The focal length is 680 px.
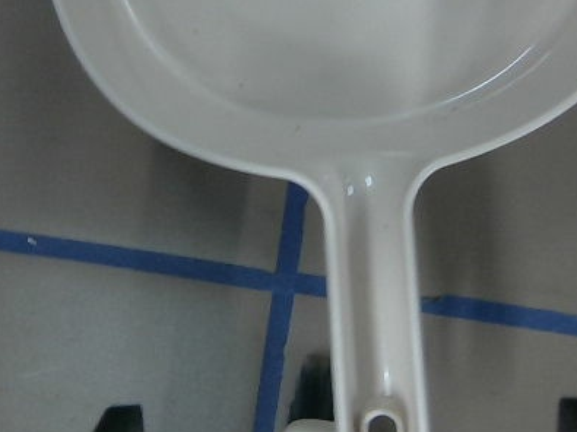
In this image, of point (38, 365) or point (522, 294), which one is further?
point (38, 365)

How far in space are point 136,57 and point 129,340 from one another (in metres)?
0.13

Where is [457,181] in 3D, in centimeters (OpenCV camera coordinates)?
(7.2, -1.5, 28.7)

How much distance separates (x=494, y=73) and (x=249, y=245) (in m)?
0.13

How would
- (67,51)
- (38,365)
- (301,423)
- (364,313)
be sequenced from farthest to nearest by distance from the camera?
(38,365) → (67,51) → (301,423) → (364,313)

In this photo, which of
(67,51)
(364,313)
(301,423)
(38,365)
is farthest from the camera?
(38,365)

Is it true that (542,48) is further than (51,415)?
No

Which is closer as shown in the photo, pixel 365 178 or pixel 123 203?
pixel 365 178

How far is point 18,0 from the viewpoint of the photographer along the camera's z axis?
28.5 cm

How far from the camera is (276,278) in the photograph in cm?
30.3

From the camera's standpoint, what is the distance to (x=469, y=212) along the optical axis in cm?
28.9

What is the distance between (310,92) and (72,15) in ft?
0.32

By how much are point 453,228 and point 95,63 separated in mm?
161

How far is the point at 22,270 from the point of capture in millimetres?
313

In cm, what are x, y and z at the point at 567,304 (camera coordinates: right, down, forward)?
(12.1, 3.8, 29.5)

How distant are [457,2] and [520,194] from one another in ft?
0.28

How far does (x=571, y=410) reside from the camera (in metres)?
0.14

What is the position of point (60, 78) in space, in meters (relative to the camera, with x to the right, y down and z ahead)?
(-0.099, -0.060, 0.291)

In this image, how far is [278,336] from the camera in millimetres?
309

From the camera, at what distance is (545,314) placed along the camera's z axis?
0.973 feet

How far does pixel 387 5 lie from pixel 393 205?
0.308 ft

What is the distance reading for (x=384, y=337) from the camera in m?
0.22

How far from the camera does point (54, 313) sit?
1.039 feet
